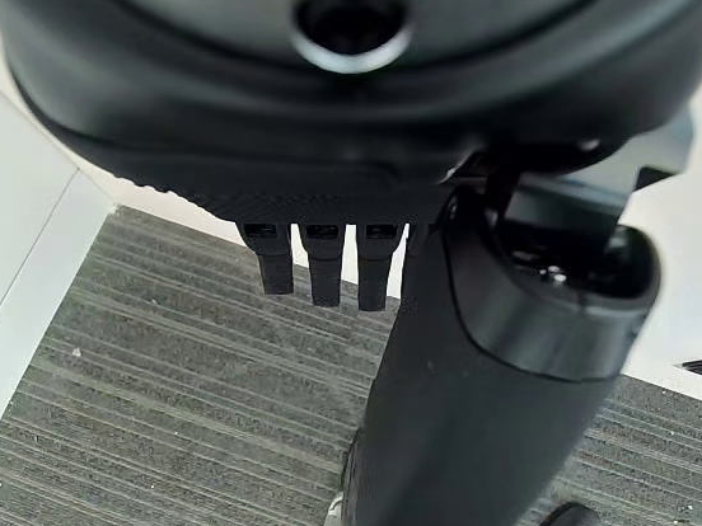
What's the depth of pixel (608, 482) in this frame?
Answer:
55 centimeters
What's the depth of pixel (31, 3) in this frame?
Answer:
4 centimeters
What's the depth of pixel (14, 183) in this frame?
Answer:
48 centimeters
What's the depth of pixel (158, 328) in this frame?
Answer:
59 centimeters
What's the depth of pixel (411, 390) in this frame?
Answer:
6 centimeters
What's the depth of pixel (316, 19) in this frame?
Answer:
5 centimeters
